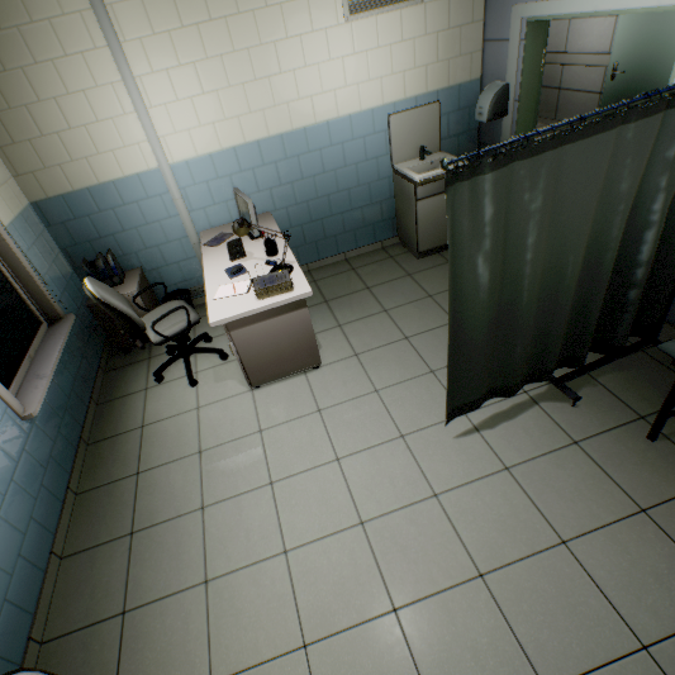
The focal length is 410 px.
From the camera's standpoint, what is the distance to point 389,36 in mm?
3986

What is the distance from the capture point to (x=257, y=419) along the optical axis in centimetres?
333

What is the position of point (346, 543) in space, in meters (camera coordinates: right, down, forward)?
(0.05, 1.25, 2.44)

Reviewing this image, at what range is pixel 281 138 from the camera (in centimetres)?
419

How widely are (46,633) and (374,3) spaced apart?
5.45 m

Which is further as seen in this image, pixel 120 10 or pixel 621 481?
pixel 120 10

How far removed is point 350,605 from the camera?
2185mm

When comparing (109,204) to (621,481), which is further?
(109,204)

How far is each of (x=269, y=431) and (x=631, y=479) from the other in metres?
2.41

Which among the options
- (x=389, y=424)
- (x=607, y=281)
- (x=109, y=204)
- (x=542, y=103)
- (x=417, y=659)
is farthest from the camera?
(x=542, y=103)

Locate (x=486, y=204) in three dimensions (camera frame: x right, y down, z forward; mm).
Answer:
(687, -616, 1927)

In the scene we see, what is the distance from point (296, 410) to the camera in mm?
3335

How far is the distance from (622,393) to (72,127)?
5.03m

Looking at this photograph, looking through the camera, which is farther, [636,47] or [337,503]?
[636,47]

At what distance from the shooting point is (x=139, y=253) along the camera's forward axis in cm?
438

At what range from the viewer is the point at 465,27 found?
4.16 metres

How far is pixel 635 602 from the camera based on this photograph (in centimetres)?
204

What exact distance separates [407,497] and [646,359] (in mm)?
2158

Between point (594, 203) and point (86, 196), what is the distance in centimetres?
426

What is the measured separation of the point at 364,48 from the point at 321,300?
8.18ft

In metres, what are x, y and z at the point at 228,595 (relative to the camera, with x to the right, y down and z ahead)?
(-0.64, 1.50, 2.31)

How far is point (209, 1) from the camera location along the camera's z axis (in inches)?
135

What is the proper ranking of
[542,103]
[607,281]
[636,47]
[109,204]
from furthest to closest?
[542,103] → [636,47] → [109,204] → [607,281]
